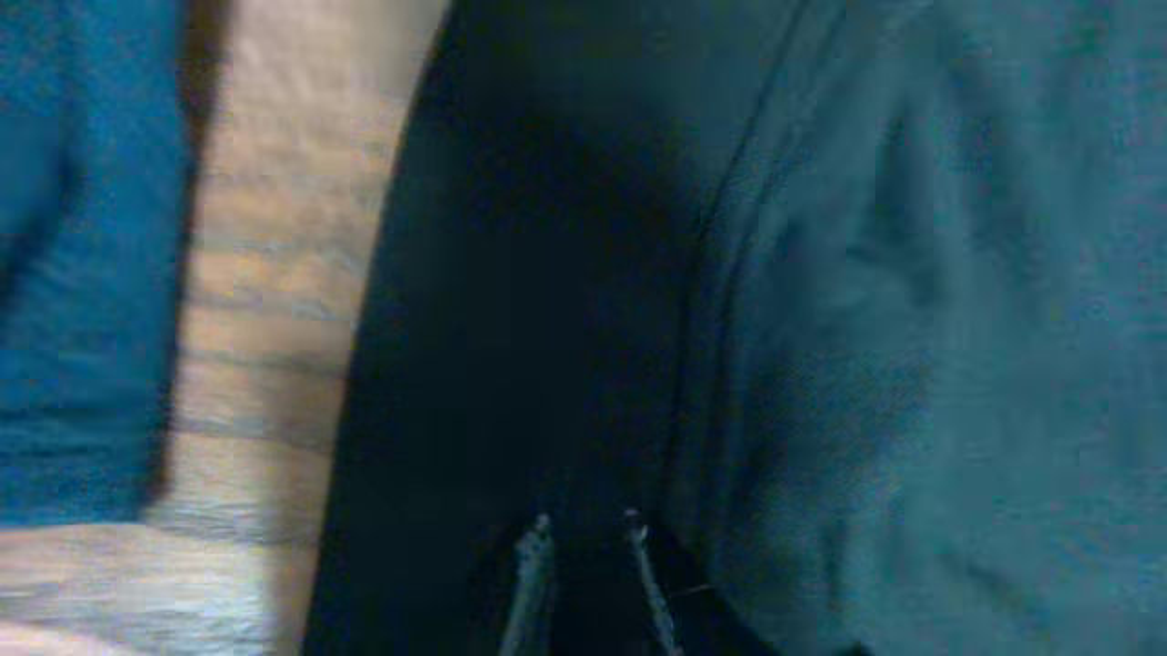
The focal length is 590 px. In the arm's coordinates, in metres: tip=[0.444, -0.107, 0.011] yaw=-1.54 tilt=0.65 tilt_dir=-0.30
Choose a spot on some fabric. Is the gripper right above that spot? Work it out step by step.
Fabric: at (92, 126)
Spot straight below the gripper: (561, 520)
Gap right in the image ~ -0.077 m
Gap up in the image ~ 0.061 m
Image right, in the arm's axes = (cos(yaw), sin(yaw)) = (cos(-1.54), sin(-1.54)) = (0.031, -1.000)
Image up, in the arm's axes = (-sin(yaw), cos(yaw)) = (1.000, 0.031)
Move = gap right * image right + gap up * image up = -0.077 * (0.031, -1.000) + 0.061 * (1.000, 0.031) = (0.059, 0.079) m
Goal = tip + move = (0.444, -0.107) + (0.059, 0.079) = (0.503, -0.028) m
Distance to move = sqrt(0.059**2 + 0.079**2) = 0.099 m
Lined up (within 0.02 m)? 0.099 >= 0.02, so no
